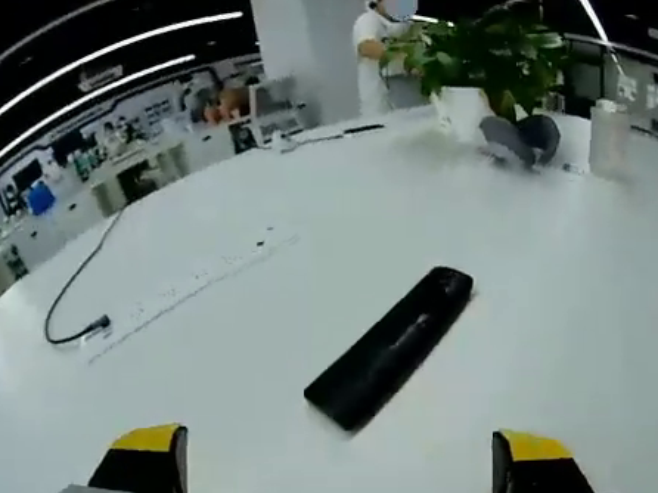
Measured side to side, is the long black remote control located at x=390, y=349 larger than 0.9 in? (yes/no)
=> Yes.
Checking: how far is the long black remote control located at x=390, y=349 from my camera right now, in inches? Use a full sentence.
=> The camera is separated from the long black remote control located at x=390, y=349 by 7.6 in.
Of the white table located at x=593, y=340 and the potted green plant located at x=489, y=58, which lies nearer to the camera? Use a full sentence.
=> For the white table located at x=593, y=340 versus the potted green plant located at x=489, y=58, closer to the camera is the white table.
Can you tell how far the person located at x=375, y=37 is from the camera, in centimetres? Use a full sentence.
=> Measured from the camera, the person located at x=375, y=37 is 102.4 cm away.
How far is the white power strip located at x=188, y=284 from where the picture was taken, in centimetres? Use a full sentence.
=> Seen from the camera, the white power strip located at x=188, y=284 lies at a depth of 31.1 cm.
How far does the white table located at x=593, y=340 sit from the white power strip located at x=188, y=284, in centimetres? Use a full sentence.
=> As the crow flies, the white power strip located at x=188, y=284 to the white table located at x=593, y=340 is 38.2 cm.
